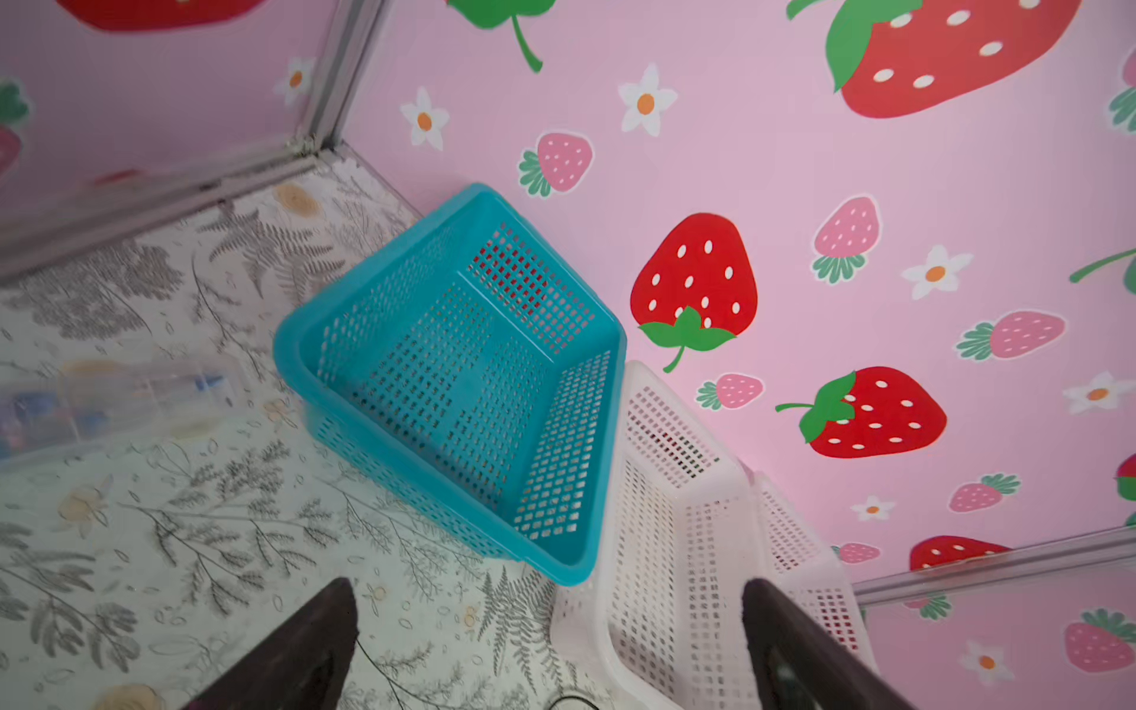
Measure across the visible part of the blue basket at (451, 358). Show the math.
True span ≈ 26.6 cm
Opposite edges: (359, 263), (602, 521)
Apparent span = √((602 − 359)² + (521 − 263)²) = 354 px
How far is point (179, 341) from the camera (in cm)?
28.1
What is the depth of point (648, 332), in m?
0.600
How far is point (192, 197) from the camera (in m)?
0.352
